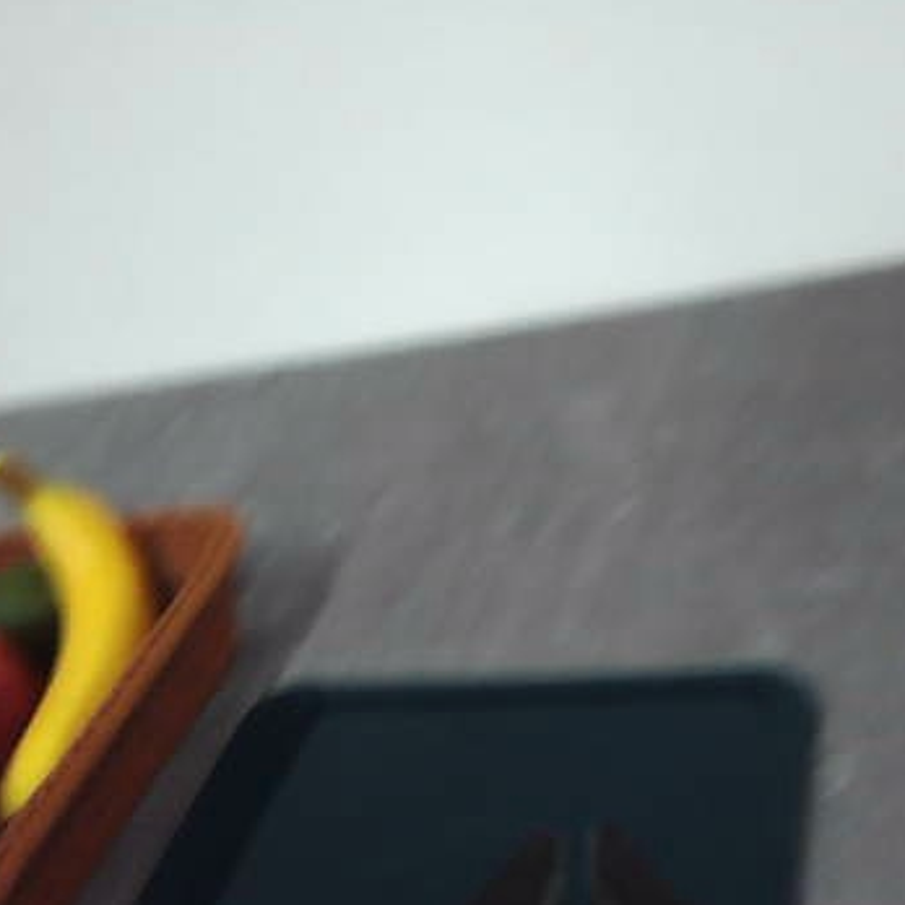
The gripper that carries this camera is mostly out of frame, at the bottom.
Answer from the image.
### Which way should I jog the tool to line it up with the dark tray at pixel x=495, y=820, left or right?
Left

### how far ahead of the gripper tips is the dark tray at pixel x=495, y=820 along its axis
About 11.6 in

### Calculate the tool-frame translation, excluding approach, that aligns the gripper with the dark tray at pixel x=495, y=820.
1.2 in to the left; 7.2 in down

